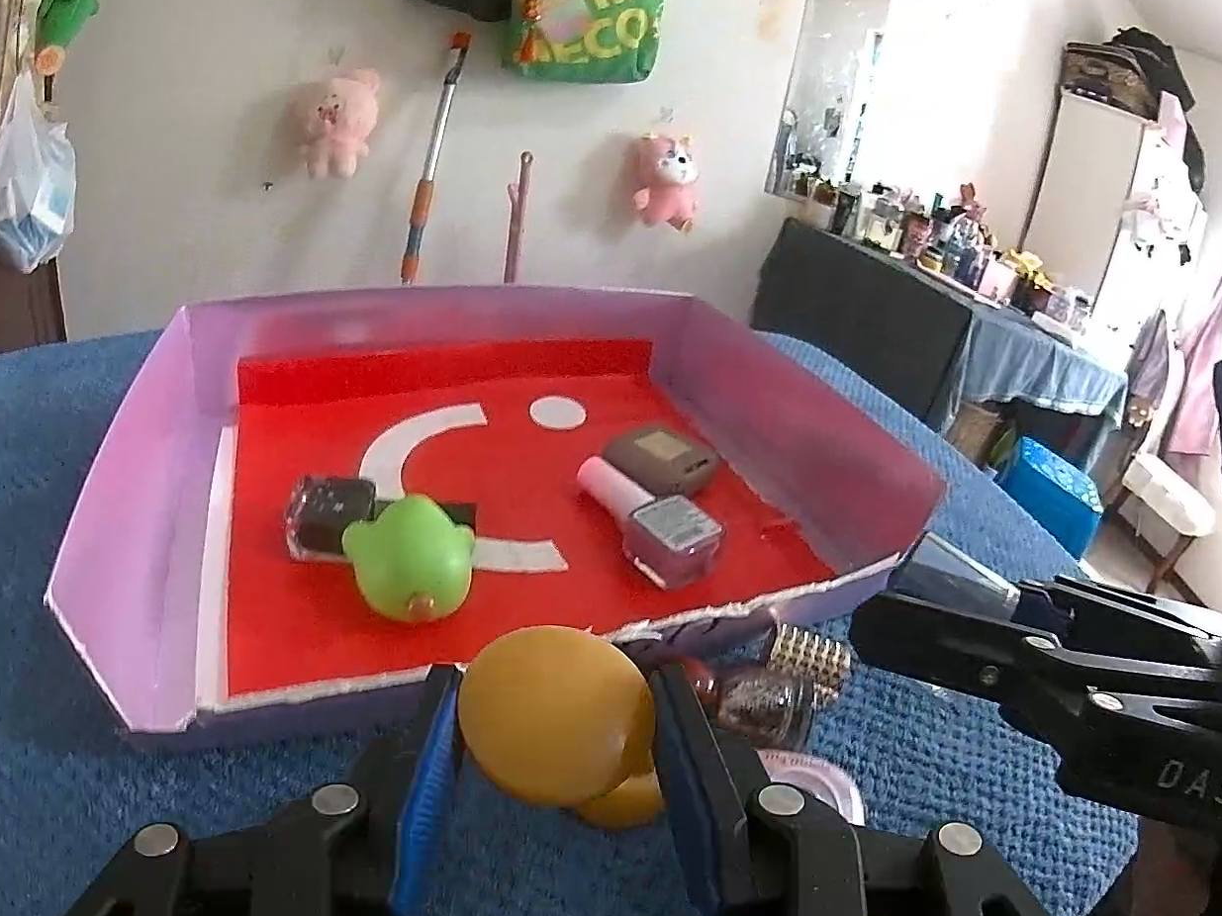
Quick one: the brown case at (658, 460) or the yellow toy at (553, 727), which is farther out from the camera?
brown case
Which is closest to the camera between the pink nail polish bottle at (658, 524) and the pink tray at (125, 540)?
pink tray
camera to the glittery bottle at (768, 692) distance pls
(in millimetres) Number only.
183
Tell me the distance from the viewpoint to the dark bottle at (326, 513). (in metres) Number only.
0.226
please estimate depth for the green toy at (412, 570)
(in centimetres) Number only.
19.5
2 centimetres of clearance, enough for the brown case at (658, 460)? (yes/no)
no
